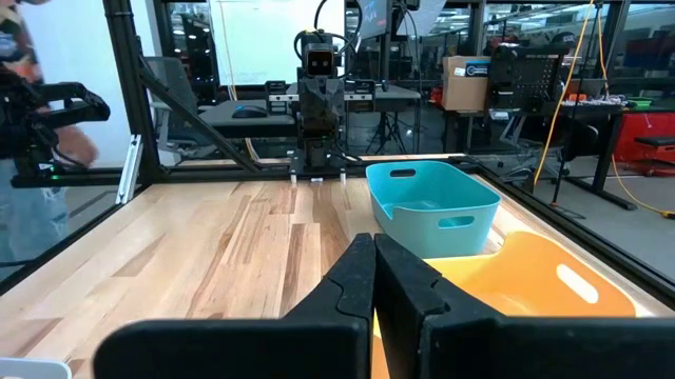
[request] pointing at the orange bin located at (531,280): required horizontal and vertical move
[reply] Right by 17.8 centimeters and down by 15.1 centimeters
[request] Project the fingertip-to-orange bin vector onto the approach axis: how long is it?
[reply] Approx. 19.2 centimeters
